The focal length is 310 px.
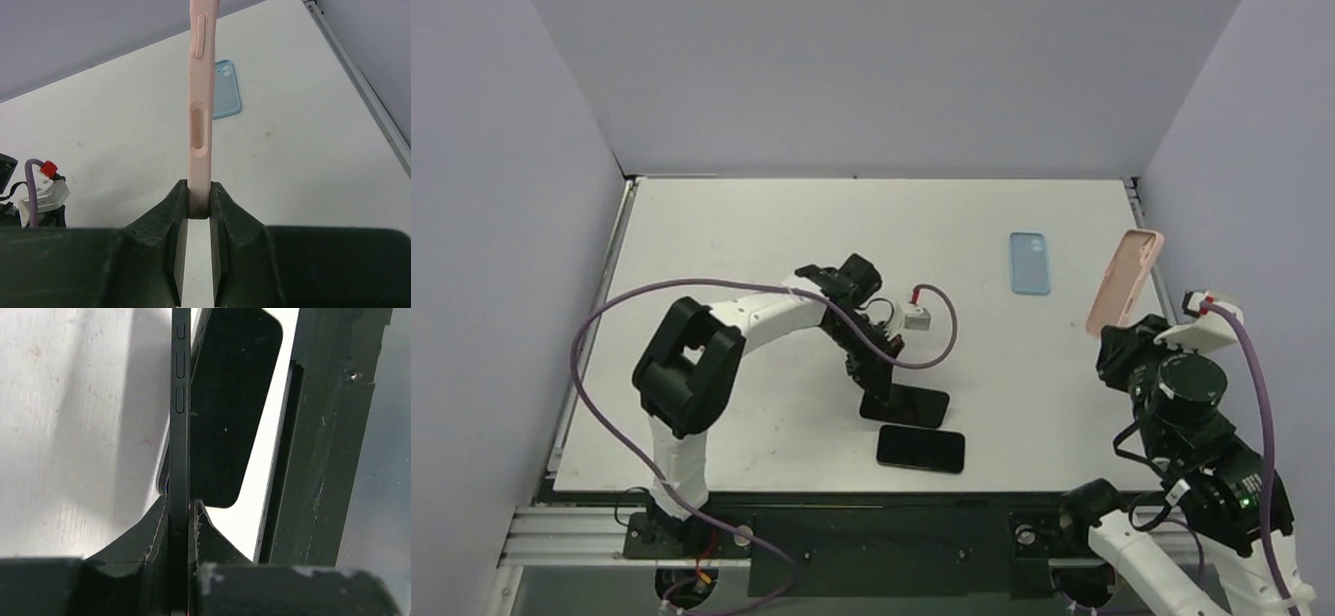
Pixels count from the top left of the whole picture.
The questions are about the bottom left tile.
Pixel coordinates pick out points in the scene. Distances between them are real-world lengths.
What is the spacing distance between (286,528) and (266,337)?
0.179m

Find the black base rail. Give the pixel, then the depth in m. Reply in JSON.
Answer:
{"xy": [320, 433], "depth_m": 0.314}

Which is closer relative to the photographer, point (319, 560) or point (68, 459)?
point (68, 459)

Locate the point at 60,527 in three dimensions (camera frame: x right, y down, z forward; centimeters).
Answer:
(-8.1, 3.6, 16.9)

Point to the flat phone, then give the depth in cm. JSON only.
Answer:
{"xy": [232, 395], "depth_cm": 22.0}

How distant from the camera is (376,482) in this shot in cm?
42.0

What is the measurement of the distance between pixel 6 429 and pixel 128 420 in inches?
2.52

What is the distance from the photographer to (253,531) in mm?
276

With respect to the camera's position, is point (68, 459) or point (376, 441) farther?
point (376, 441)

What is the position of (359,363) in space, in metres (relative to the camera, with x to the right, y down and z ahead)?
(0.161, -0.103, 0.334)

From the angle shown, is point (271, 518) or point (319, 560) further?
point (319, 560)

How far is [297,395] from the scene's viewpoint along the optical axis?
0.284 metres

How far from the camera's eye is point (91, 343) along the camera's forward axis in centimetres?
16.2

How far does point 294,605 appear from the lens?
3.1cm

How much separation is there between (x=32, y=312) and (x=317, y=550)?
341mm

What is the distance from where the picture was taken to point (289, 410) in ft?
0.923

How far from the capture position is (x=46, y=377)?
15.1 centimetres

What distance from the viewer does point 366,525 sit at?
0.426m

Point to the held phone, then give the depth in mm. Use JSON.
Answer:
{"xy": [180, 395], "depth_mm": 112}

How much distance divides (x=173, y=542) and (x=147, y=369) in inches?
4.74
